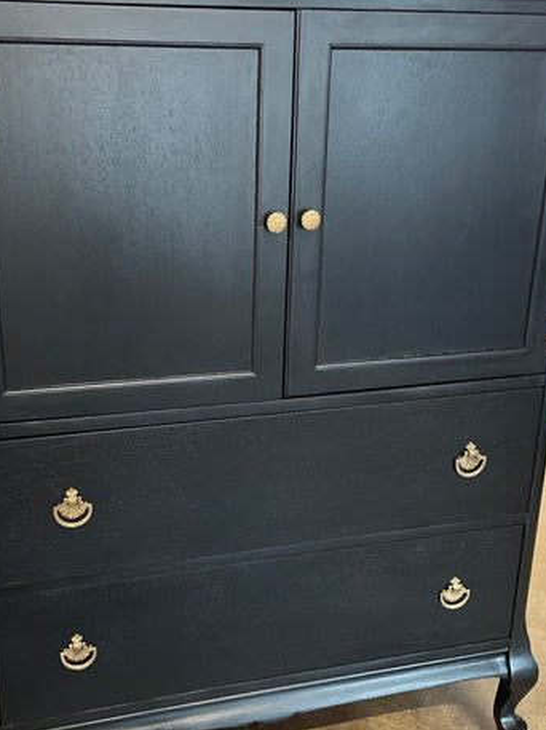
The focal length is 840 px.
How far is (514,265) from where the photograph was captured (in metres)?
1.35

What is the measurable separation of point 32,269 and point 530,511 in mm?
956

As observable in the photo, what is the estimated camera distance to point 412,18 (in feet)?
3.85

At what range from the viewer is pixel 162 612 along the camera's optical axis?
1.32m

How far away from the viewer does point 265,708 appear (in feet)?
4.65

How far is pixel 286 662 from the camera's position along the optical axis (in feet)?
4.68

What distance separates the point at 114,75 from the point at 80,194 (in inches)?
6.1

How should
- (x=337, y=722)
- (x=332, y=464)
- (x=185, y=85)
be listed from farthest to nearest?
(x=337, y=722), (x=332, y=464), (x=185, y=85)

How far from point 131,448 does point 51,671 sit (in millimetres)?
390

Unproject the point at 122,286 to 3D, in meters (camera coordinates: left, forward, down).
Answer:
(0.21, 1.15, -0.11)

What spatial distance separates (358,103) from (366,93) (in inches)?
0.7

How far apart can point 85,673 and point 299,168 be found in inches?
33.2

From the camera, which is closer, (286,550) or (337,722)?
(286,550)

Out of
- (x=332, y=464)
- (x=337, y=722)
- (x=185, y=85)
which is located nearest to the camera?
(x=185, y=85)

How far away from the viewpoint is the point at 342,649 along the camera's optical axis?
4.79 ft

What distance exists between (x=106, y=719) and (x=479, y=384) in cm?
82

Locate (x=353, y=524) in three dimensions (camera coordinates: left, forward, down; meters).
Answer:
(-0.13, 1.39, 0.27)

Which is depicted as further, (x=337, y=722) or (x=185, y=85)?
(x=337, y=722)

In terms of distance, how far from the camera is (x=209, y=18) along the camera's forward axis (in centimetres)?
108

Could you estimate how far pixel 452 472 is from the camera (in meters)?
1.42

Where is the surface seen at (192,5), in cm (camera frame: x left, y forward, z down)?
(10, 107, -45)

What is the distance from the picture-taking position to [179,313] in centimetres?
119
